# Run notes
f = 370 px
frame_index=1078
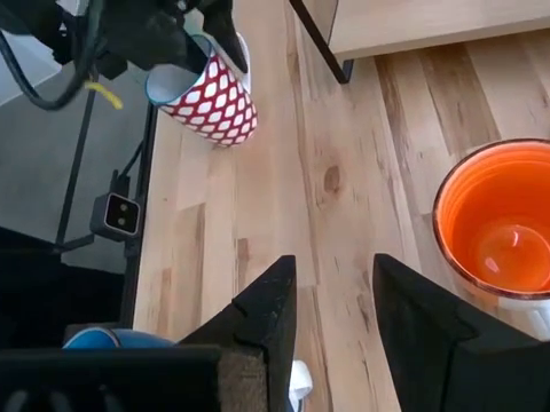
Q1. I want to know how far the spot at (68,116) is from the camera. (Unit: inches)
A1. 101.0 inches.

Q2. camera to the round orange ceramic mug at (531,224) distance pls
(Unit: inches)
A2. 9.5 inches.

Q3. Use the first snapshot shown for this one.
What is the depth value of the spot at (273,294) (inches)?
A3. 3.1 inches.

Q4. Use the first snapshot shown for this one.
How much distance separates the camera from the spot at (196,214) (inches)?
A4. 17.3 inches.

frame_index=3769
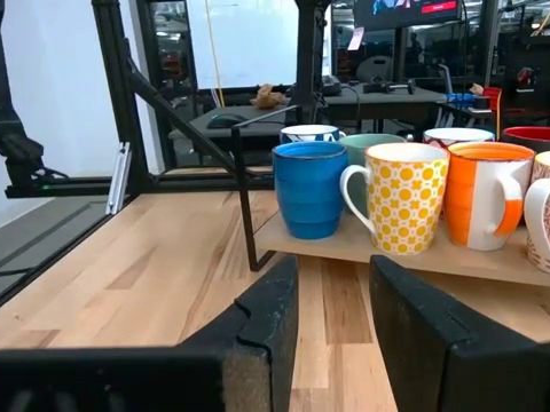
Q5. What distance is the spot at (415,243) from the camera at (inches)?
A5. 14.9 inches.

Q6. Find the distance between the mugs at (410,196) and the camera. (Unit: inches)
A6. 13.9 inches.

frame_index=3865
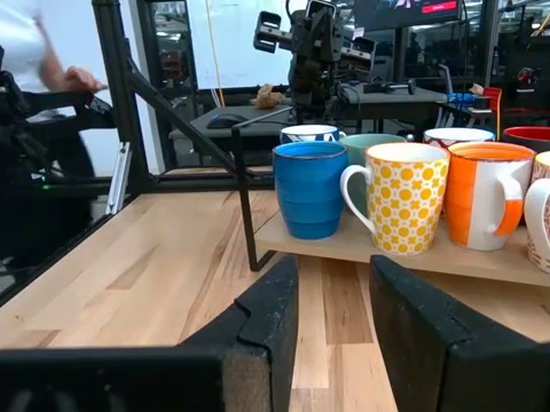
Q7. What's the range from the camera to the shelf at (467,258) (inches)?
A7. 14.7 inches.

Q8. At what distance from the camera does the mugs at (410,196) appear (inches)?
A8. 13.9 inches.

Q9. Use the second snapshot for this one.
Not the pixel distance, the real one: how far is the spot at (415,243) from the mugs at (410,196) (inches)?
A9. 2.3 inches.

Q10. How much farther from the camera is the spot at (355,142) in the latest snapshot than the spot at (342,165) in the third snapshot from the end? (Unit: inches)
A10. 5.7 inches.

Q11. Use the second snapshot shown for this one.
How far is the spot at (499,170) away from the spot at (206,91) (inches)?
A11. 112.2 inches.

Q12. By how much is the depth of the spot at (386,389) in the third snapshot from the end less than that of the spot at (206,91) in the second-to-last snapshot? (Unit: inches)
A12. 105.2 inches.

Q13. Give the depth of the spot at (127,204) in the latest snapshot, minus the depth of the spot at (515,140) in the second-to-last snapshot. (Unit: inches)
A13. 13.3 inches.

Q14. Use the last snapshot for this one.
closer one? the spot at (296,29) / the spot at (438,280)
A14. The spot at (438,280).

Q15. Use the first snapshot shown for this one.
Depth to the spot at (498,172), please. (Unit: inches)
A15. 8.2 inches.

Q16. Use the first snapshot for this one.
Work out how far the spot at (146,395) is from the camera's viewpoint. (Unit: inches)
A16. 1.5 inches.

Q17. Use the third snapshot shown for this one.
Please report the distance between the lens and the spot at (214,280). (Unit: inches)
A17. 18.0 inches.

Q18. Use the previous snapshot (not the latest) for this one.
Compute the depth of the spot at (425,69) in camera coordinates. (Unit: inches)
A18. 138.3 inches.

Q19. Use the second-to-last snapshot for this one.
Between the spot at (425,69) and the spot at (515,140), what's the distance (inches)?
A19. 140.0 inches.

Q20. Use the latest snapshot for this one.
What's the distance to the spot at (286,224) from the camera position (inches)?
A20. 17.8 inches.

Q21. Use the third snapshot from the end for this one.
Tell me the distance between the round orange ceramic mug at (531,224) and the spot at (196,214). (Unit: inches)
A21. 13.1 inches.

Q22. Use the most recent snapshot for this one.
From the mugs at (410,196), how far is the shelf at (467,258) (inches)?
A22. 3.9 inches.

